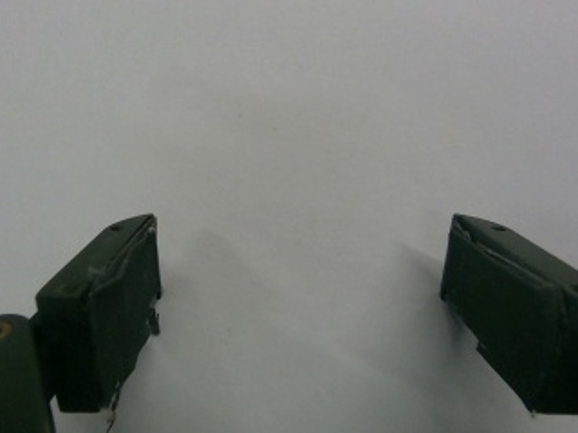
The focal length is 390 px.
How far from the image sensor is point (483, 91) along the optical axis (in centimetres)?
14.6

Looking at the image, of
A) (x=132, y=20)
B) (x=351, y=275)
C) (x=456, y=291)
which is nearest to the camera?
(x=456, y=291)

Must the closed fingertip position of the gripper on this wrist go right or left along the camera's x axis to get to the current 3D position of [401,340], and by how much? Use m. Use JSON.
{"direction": "right", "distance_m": 0.026}

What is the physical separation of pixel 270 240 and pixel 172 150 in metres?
0.04

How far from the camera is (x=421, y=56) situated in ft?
0.51

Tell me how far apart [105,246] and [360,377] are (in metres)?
0.07

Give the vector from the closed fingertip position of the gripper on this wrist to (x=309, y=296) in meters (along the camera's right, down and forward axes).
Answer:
(0.003, 0.015, -0.008)

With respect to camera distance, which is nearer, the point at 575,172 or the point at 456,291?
the point at 456,291

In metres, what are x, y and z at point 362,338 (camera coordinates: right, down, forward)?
(0.018, 0.031, 0.100)

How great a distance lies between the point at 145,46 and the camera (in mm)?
149

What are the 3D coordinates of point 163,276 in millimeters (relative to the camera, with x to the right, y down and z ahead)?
(-34, 16, 105)

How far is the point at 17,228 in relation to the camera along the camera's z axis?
110mm

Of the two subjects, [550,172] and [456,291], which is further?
[550,172]

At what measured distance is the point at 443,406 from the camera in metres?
0.09

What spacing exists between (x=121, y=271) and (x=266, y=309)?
4.4 cm

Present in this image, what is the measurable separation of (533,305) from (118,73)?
14.5 centimetres

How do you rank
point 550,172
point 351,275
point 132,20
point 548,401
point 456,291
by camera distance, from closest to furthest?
point 548,401
point 456,291
point 351,275
point 550,172
point 132,20

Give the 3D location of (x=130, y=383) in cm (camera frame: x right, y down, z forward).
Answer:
(-3.8, 4.0, 9.3)

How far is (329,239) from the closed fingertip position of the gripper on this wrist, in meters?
0.009

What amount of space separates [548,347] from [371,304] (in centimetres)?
4.6

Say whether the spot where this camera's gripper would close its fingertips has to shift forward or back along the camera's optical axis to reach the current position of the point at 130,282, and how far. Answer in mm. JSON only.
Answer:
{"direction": "back", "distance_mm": 41}

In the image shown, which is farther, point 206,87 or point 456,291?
point 206,87

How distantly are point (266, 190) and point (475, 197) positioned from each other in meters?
0.06

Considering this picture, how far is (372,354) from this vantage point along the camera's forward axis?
0.323 ft

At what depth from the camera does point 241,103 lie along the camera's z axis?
0.14 m

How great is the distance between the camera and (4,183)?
0.386 feet

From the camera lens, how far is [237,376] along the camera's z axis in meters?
0.09
